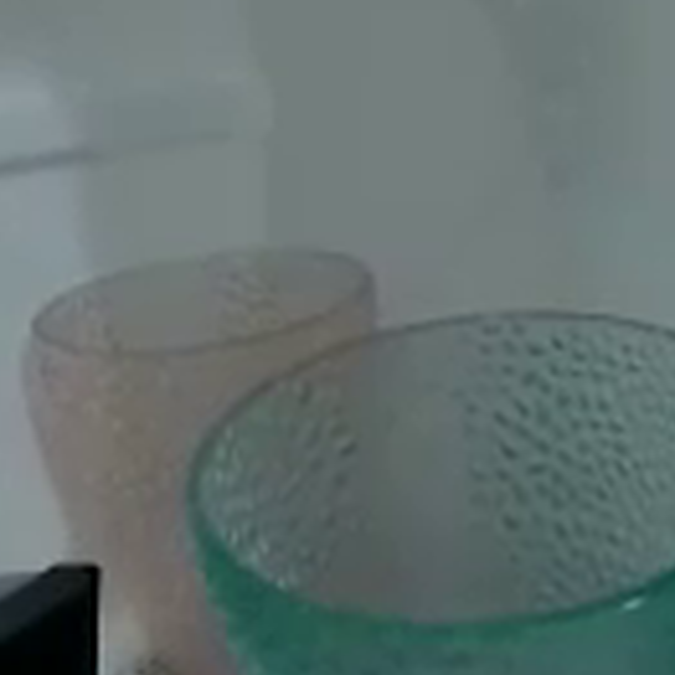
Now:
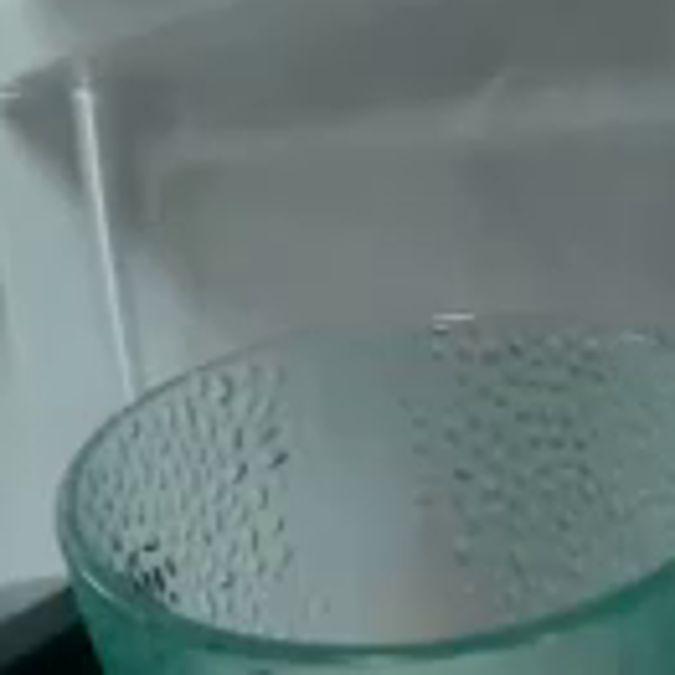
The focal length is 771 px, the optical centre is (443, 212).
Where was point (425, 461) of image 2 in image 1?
moved
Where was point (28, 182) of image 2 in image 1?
out of view
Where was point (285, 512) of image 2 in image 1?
moved
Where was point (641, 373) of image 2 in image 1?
moved
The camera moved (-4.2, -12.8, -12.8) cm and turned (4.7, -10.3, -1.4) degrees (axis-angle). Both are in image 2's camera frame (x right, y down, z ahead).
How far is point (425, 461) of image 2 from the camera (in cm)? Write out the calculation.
Match in image 1: it moved, so can't triangulate
Estimated depth ≈ 10.4 cm
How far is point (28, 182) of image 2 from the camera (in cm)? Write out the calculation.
Match in image 1: out of view, so can't triangulate
Estimated depth ≈ 23.9 cm
